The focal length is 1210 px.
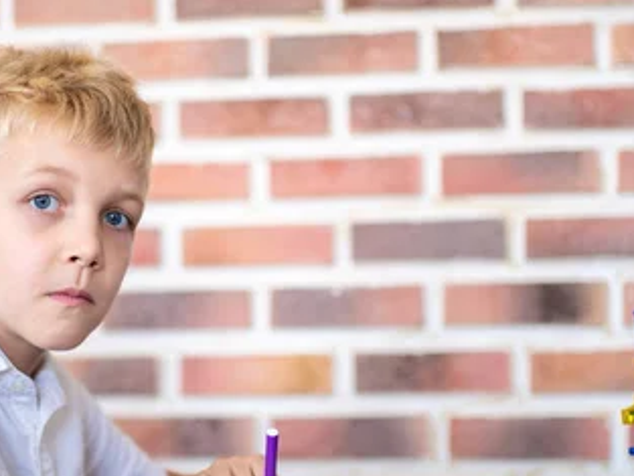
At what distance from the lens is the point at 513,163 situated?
1754mm

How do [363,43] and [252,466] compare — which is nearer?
[252,466]

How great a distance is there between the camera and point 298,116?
1.77 m

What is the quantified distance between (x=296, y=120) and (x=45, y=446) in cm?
67

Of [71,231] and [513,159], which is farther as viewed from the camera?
[513,159]

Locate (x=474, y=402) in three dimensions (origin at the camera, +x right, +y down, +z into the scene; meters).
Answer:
(0.23, 0.24, 1.75)

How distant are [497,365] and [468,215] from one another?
0.72 ft

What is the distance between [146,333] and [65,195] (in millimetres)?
590

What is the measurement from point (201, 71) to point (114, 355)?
435 millimetres

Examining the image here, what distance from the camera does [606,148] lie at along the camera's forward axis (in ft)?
5.76

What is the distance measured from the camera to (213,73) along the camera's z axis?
1.78 m

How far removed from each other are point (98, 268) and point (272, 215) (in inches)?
22.8

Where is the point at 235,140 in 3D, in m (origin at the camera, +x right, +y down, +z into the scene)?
(-0.12, -0.14, 1.77)

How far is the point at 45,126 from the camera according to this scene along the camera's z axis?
3.96 ft

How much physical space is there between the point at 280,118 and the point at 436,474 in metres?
0.56

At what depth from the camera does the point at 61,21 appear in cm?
179

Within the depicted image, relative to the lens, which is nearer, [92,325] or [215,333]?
[92,325]

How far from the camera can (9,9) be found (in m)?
1.80

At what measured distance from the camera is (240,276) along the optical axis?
1.76 metres

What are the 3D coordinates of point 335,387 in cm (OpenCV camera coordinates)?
(3, 22, 175)

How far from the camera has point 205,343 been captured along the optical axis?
5.77 feet
